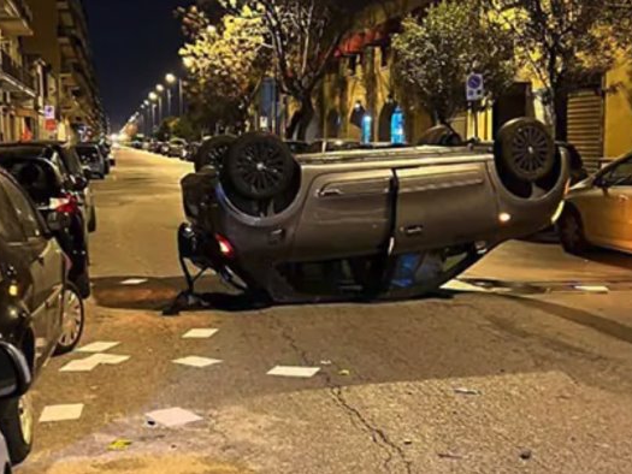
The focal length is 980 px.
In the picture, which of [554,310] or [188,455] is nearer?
[188,455]

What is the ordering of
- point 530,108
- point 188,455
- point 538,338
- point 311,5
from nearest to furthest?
point 188,455
point 538,338
point 530,108
point 311,5

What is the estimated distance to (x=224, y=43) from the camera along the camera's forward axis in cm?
4607

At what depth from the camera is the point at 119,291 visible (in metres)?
11.3

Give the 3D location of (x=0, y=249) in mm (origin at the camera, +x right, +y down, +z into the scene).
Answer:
(-1744, 70, 5383)

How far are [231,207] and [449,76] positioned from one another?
18.8m

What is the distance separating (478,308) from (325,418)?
13.2ft

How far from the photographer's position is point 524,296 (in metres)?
10.6

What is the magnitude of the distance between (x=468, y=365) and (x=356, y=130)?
41.0 m

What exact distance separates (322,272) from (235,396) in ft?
11.3

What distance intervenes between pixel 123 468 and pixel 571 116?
75.8ft

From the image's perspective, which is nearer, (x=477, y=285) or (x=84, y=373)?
(x=84, y=373)

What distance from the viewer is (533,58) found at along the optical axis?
21486 millimetres

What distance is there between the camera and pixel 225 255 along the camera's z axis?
9401 millimetres

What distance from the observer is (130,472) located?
5189 mm

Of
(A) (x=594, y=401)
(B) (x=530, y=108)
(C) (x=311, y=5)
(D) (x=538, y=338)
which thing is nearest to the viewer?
(A) (x=594, y=401)

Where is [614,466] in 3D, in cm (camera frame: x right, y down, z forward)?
(159, 122, 520)

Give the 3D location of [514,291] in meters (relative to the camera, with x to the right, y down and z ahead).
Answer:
(2.23, 0.61, 10.96)

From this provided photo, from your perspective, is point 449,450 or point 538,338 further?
point 538,338

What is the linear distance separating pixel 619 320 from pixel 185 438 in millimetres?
5043

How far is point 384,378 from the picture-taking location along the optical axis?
7.09 m

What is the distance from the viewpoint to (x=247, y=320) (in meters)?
9.33

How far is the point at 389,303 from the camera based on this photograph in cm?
1002
